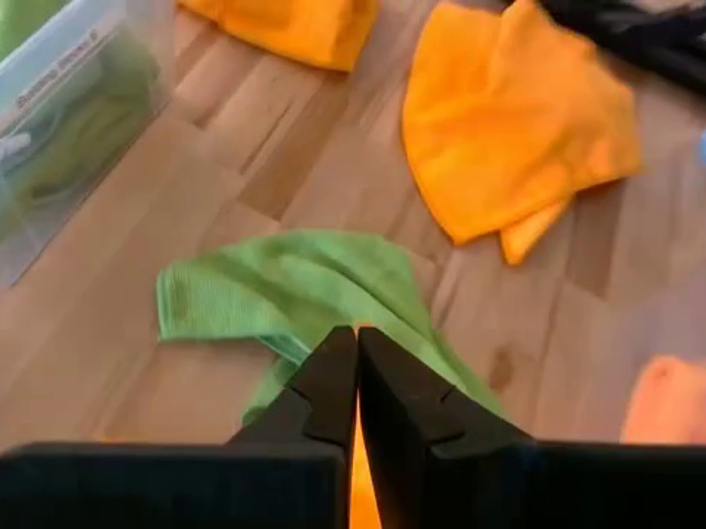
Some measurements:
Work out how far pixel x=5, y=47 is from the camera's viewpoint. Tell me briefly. From where the picture was taken, pixel x=5, y=47 is about 22.9 centimetres away.
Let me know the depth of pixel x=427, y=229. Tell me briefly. Pixel x=427, y=229 sits 39.3 centimetres from the camera.
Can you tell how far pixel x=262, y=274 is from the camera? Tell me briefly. The range from the camera to pixel x=262, y=274 is 32.1 centimetres.
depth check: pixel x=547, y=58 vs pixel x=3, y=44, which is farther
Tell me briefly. Looking at pixel x=547, y=58 and pixel x=3, y=44, the one further back is pixel x=547, y=58.
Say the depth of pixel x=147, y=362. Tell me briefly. The distance from the camera to pixel x=147, y=362 is 29.7 centimetres.
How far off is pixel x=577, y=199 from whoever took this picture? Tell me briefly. From the viewpoint of this photo, pixel x=577, y=199 is 44.6 centimetres away.
